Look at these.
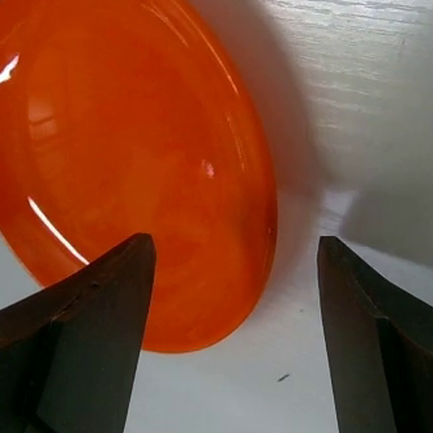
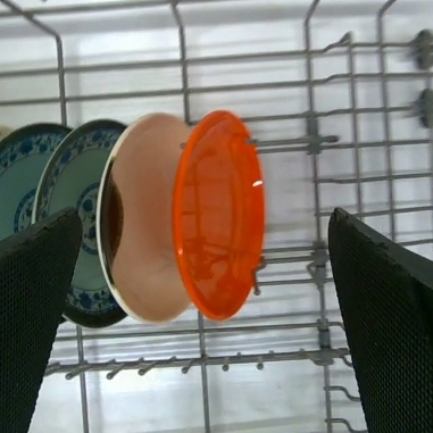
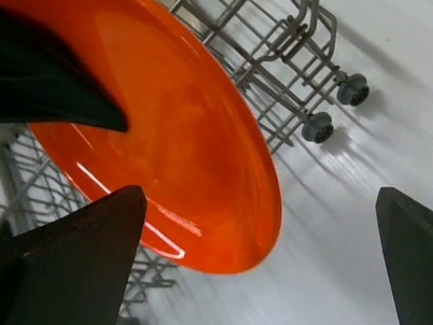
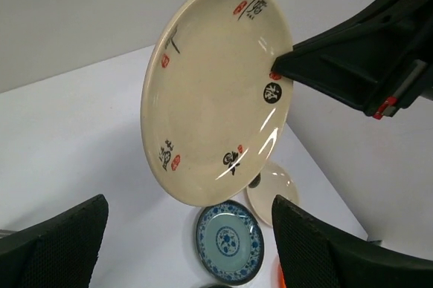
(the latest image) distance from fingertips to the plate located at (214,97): 10 centimetres.
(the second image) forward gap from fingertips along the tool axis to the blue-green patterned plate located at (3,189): 10 centimetres.
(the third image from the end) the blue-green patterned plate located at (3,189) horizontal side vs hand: Left.
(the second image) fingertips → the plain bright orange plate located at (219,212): 20 centimetres.
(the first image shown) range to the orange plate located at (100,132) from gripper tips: 7 centimetres.
